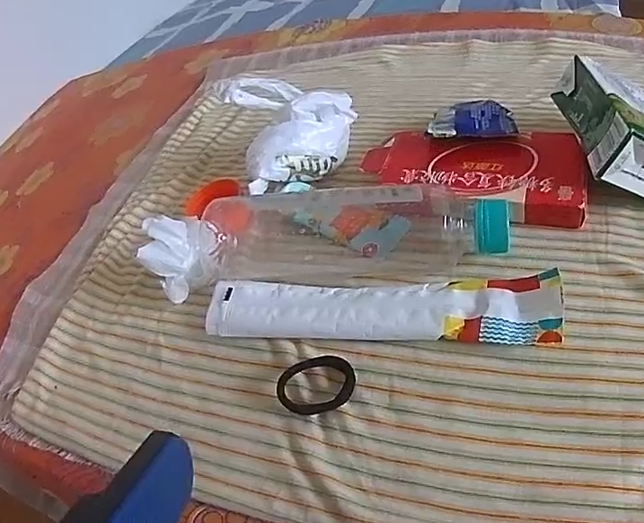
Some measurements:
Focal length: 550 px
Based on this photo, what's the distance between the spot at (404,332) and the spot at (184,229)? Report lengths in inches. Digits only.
5.9
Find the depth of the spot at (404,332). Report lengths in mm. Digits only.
297
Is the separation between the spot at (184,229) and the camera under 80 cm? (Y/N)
Y.
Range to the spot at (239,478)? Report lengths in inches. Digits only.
11.0
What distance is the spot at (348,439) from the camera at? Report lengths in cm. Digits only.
27.3
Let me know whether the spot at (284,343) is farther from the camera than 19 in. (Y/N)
N.
